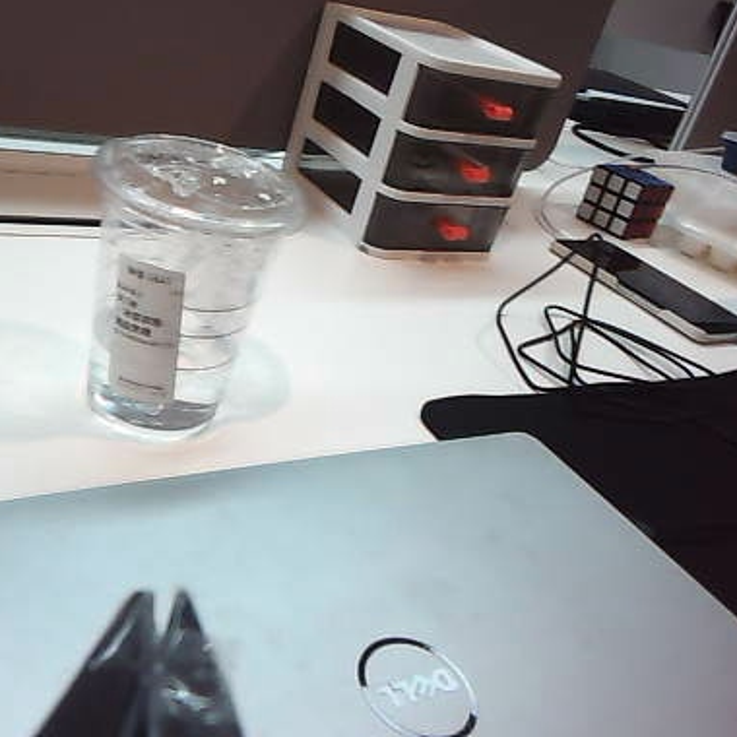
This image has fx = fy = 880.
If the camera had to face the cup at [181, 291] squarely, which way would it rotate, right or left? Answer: Left.
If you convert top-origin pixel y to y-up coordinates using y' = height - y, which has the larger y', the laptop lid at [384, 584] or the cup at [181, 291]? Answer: The cup.
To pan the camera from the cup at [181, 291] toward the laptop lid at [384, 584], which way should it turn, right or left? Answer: Right.
